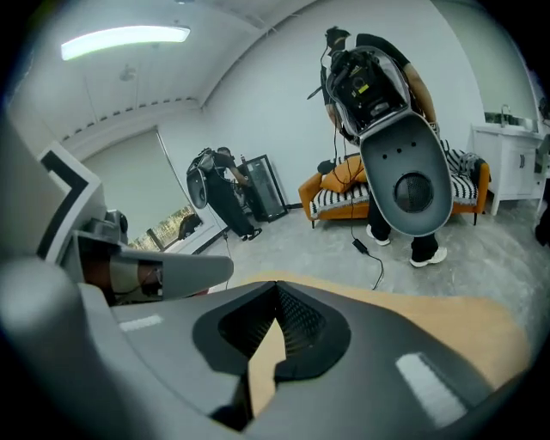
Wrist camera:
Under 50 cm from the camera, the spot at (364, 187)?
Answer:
Nope
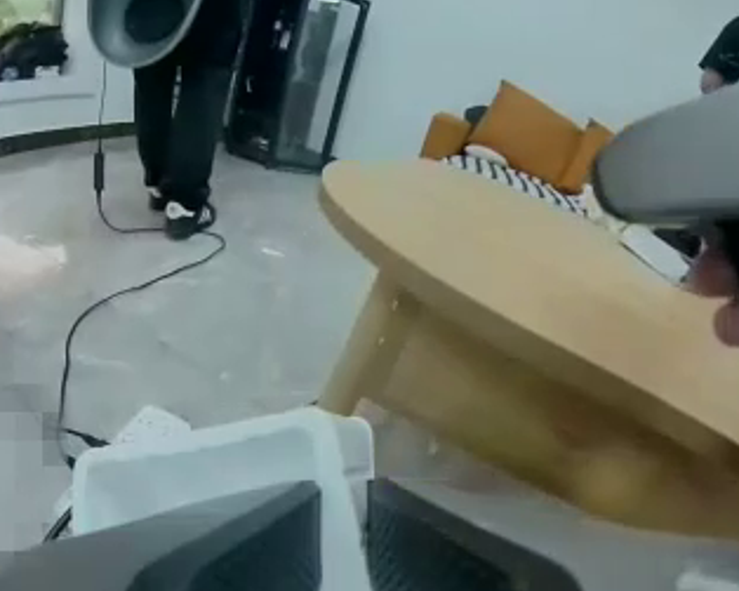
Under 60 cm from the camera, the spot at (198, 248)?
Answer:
Nope
